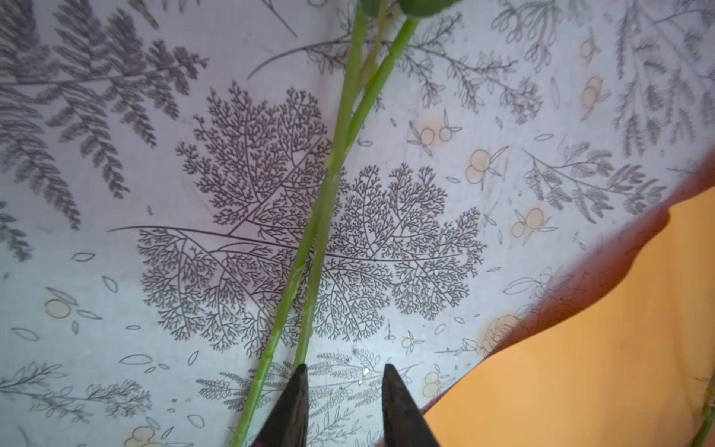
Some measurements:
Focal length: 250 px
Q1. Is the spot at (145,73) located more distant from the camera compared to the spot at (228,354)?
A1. no

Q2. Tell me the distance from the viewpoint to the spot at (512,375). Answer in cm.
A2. roughly 15.6 centimeters

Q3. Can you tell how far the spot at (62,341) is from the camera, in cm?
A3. roughly 9.5 centimeters

